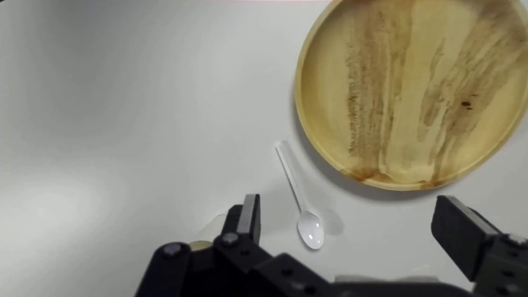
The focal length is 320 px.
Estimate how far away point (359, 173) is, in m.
0.42
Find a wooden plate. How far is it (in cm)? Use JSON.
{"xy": [416, 75], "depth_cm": 37.6}
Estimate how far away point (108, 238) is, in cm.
54.1
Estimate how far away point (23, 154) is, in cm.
51.2
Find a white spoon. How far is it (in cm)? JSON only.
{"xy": [311, 228], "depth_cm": 47.8}
